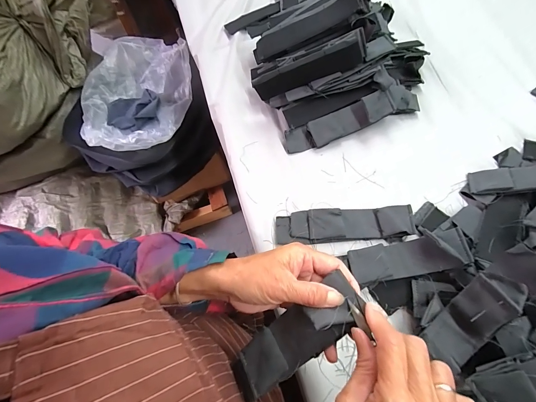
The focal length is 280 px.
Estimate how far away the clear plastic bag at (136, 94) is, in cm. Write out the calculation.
Edge pixels: (137, 37), (137, 150)
Actual span: about 35.9 cm
Span in the image = 150 - 37 = 113 px
Distance from the camera = focal length * actual span / span in the image = 280 * 35.9 / 113 = 89.0 cm
